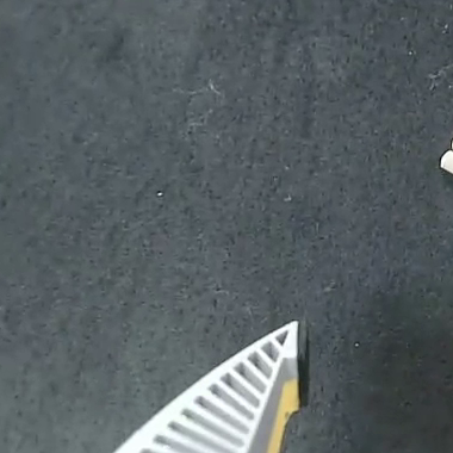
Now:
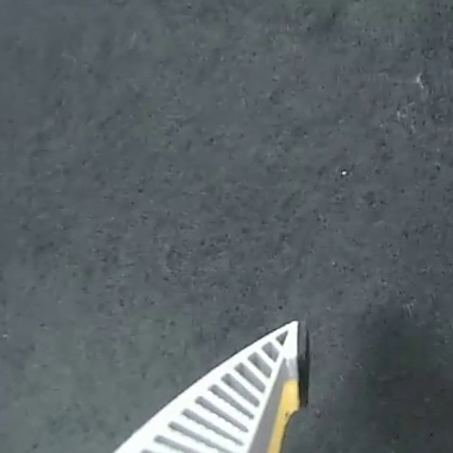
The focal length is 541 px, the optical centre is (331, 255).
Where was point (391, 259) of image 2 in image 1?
[223, 266]
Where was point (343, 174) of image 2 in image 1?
[160, 195]
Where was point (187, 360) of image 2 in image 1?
[42, 416]
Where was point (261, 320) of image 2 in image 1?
[107, 357]
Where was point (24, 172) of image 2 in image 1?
out of view
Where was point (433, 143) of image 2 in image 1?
[240, 144]
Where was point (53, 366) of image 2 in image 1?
out of view
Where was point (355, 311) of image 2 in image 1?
[198, 326]
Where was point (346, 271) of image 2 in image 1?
[181, 289]
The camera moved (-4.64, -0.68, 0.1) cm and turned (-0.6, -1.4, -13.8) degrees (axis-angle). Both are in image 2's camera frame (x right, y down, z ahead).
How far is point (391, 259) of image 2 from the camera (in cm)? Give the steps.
Same point in image 1: (223, 266)
Lens distortion: small
Corrected for the turn = (223, 266) rotated by (0.6, 1.4, 13.8) degrees = (238, 236)
Disparity in x = 238 − 391 = -153 px
Pixels from centre = 238 − 331 = -93 px
Depth = (focal length × move right − pixels from centre × move ahead) / disparity = (541 × (-4.64) − (-93) × 0.1) / (-153) = (-2510.24 − (-9.3)) / (-153) = -2500.94 / (-153) = 16.3 cm
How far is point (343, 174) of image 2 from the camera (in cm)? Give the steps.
Same point in image 1: (160, 195)
Lens distortion: small
Corrected for the turn = (160, 195) rotated by (0.6, 1.4, 13.8) degrees = (194, 152)
Disparity in x = 194 − 343 = -149 px
Pixels from centre = 194 − 331 = -137 px
Depth = (focal length × move right − pixels from centre × move ahead) / disparity = (541 × (-4.64) − (-137) × 0.1) / (-149) = (-2510.24 − (-13.7)) / (-149) = -2496.54 / (-149) = 16.8 cm
